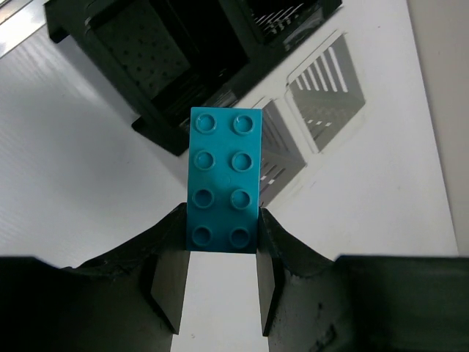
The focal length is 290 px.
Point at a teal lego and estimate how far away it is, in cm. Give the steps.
Pixel: (224, 180)
Edge pixels: (221, 251), (226, 108)
Apparent size = √((226 - 221)² + (251 - 108)²) = 143 px
Actual size ≈ 6.6 cm
Distance = focal length × actual size / apparent size = 290 × 6.6 / 143 = 13.4 cm
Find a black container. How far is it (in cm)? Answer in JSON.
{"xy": [182, 58], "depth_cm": 28.3}
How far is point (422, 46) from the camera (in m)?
0.51
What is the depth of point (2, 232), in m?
0.27
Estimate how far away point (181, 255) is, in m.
0.12
